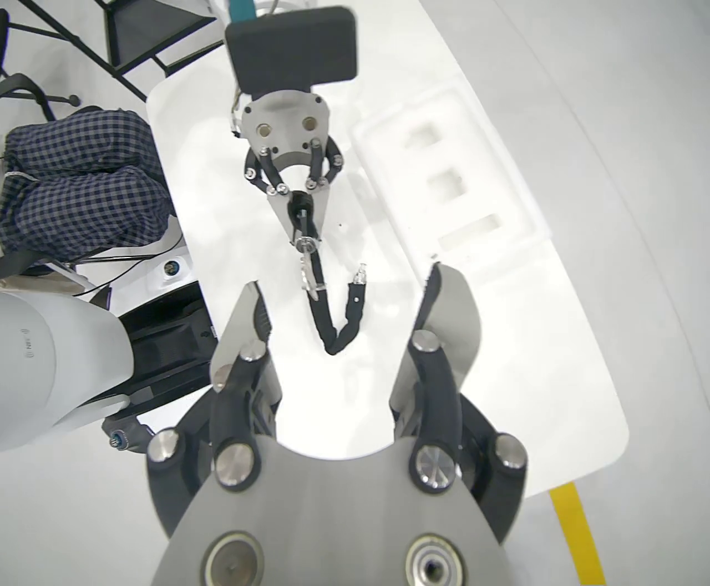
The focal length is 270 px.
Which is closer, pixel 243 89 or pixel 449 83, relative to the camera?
pixel 243 89

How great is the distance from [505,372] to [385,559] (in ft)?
1.520

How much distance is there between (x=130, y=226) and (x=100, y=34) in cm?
177.0

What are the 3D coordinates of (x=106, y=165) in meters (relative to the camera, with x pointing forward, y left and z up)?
(0.692, 0.649, 0.320)

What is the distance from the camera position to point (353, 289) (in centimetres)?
44.3

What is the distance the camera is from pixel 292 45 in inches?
4.95

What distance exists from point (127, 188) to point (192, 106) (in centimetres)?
29.2

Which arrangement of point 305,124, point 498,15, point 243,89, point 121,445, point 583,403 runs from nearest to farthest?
point 243,89 < point 305,124 < point 583,403 < point 121,445 < point 498,15

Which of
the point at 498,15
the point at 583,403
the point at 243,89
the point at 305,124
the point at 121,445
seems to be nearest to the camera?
the point at 243,89

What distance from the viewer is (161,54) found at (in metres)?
1.306

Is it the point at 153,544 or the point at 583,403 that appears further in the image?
the point at 153,544

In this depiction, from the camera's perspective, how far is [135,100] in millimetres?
1332

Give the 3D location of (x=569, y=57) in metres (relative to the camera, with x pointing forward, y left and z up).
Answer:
(1.026, -1.012, 0.991)

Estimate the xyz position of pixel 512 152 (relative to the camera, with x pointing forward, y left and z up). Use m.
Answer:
(1.038, -0.704, 0.533)

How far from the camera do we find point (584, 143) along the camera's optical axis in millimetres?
993

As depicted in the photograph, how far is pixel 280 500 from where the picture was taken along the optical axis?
5.1 centimetres

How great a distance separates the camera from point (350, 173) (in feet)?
1.547

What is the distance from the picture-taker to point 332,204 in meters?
0.473

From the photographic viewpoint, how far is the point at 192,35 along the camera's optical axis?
128.7cm

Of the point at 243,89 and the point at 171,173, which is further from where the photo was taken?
the point at 171,173

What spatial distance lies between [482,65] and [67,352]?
1.637 meters

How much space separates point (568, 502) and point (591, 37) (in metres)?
1.970

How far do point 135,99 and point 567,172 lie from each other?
2.124m
